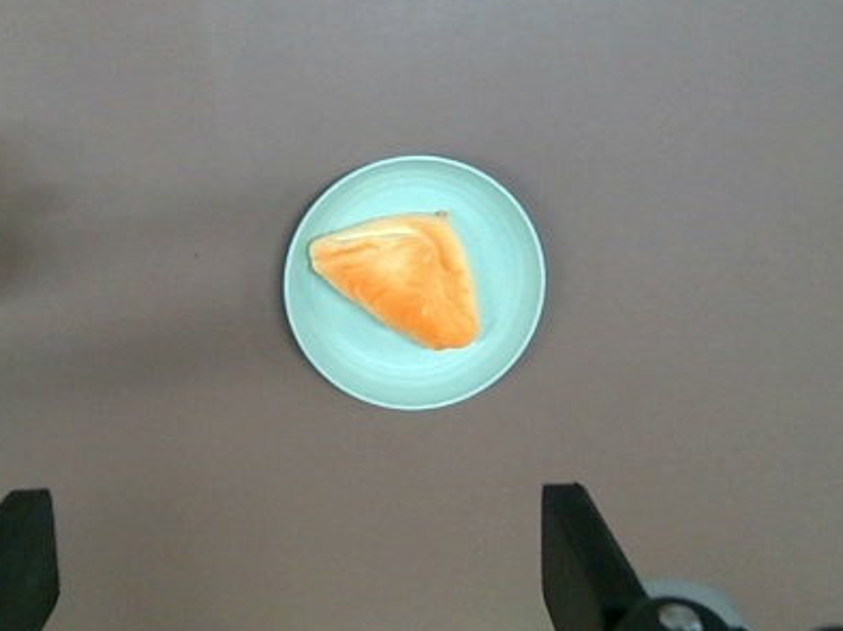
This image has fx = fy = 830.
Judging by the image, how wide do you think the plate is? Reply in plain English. About 0.200m across.
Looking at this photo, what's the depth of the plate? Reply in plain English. The camera is 0.647m from the plate.
